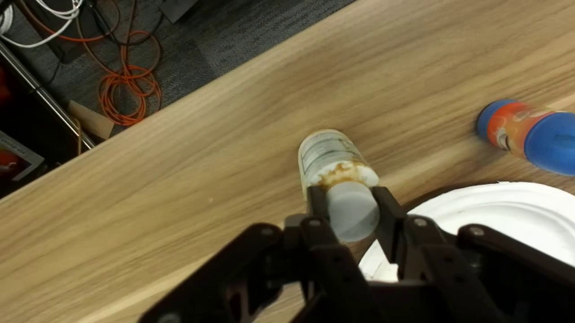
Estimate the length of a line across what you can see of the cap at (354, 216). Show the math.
Actual size: about 2.8 cm
Endpoints: (347, 181), (359, 239)
Size in the image = sqrt((359 - 347)^2 + (239 - 181)^2) = 59 px
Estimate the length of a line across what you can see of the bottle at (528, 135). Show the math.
Actual size: about 3.1 cm
Endpoints: (524, 157), (535, 107)
Size in the image = sqrt((535 - 524)^2 + (157 - 107)^2) = 51 px
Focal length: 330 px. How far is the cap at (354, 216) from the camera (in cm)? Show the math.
Depth = focal length * actual size / size in the image = 330 * 2.8 / 59 = 15.7 cm
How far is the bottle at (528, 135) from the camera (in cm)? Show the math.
Depth = focal length * actual size / size in the image = 330 * 3.1 / 51 = 20.1 cm
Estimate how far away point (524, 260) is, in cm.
10.3
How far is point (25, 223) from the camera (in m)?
0.260
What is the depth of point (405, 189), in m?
0.254
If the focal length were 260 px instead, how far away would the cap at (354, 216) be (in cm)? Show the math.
Depth = focal length * actual size / size in the image = 260 * 2.8 / 59 = 12.3 cm
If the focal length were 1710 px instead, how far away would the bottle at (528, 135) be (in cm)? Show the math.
Depth = focal length * actual size / size in the image = 1710 * 3.1 / 51 = 103.9 cm
